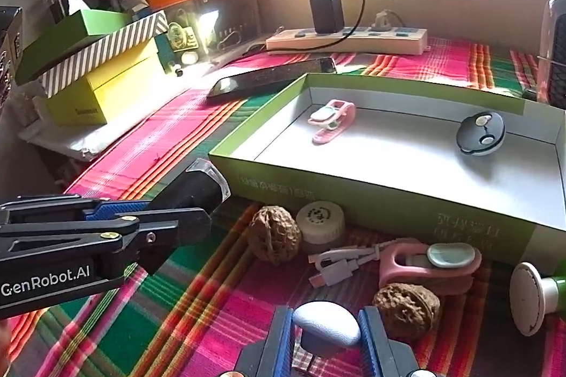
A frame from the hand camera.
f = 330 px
When the power strip and the white round cap seen at (320, 220) are compared by distance to the camera, the closer is the white round cap.
Width-wise, the small white mushroom-shaped knob comes in at 0.8 in.
For the white round cap seen at (320, 220), the width is 1.0 in.
The distance from the walnut seen at (272, 232) to the white round cap seen at (320, 220) is 1.1 in.
